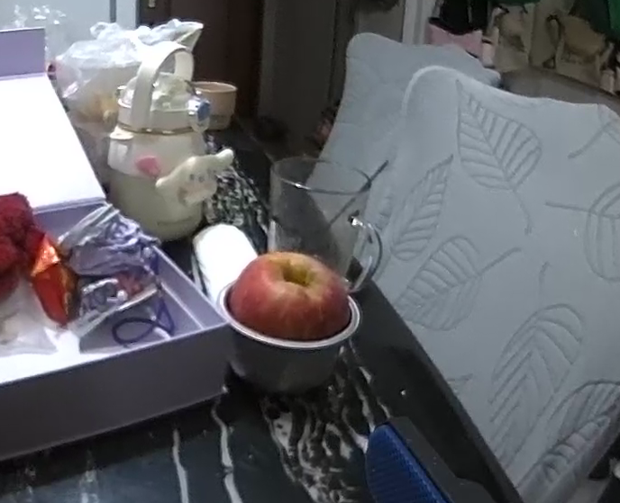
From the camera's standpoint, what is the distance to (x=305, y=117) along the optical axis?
3.56 m

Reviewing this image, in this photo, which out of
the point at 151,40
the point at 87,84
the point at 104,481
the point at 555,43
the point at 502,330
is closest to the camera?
the point at 104,481

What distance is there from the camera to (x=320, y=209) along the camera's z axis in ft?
1.44

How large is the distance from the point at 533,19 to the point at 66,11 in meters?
1.92

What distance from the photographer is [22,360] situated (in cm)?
34.7

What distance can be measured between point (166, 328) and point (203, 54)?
3.74m

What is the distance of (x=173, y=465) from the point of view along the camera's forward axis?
0.988 feet

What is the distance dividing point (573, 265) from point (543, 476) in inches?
7.02

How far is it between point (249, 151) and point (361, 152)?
0.25 metres

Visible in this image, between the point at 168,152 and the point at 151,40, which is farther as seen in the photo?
the point at 151,40

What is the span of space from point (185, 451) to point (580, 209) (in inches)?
15.83

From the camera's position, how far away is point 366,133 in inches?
40.36

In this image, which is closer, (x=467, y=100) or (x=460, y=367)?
(x=460, y=367)

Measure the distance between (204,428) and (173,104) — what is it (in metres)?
0.30

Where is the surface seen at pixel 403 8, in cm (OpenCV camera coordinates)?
(43.4, -97.2, 211.6)

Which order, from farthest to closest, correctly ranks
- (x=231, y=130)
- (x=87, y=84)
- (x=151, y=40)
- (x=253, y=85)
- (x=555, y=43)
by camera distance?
(x=253, y=85), (x=555, y=43), (x=231, y=130), (x=151, y=40), (x=87, y=84)

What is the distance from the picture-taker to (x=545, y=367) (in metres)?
0.45

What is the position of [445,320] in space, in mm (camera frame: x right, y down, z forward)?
(142, 69, 559)

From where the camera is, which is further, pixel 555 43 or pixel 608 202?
pixel 555 43

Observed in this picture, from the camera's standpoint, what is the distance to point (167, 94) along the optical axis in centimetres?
49.1

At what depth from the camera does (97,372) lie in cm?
28.9

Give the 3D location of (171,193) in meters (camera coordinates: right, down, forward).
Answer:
(-0.125, -0.054, 0.491)

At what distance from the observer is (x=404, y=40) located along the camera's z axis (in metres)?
1.98
